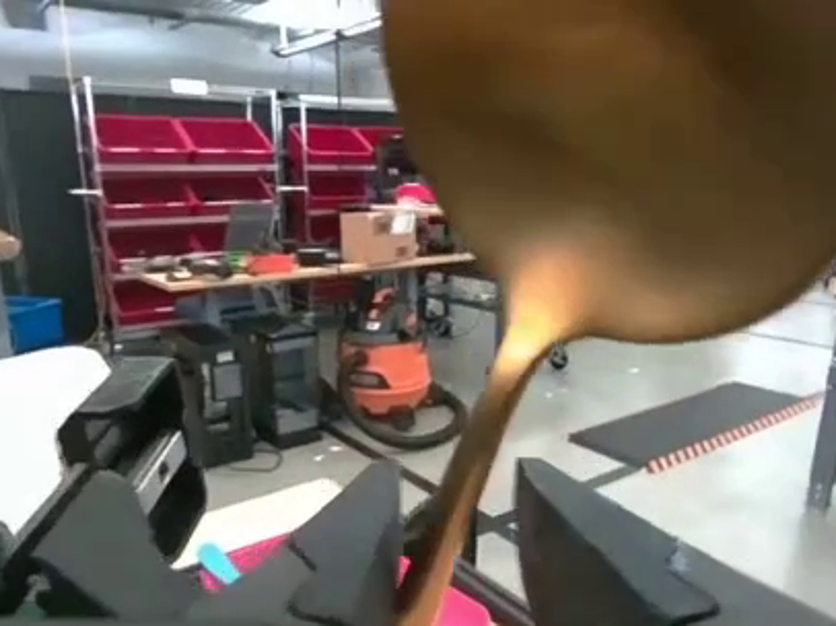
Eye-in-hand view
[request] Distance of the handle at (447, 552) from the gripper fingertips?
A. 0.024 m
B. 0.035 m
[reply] A
